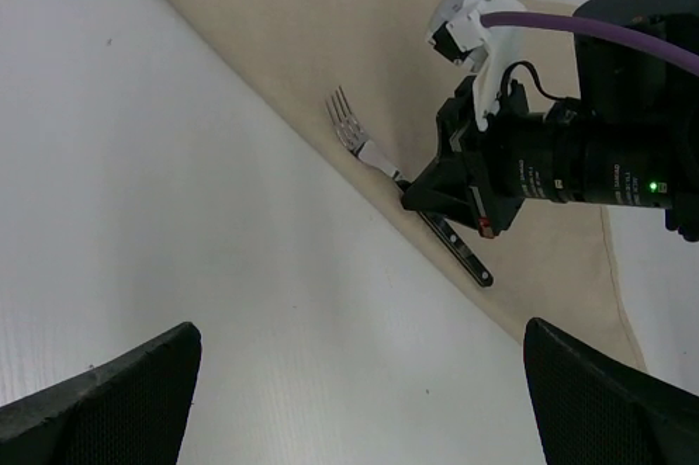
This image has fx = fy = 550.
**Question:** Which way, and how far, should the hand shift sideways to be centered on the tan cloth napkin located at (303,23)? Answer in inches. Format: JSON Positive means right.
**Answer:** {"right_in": -1.8}

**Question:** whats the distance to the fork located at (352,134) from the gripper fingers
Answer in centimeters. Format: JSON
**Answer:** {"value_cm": 32.8}

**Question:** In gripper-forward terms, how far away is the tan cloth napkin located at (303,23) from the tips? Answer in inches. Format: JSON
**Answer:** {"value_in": 14.0}

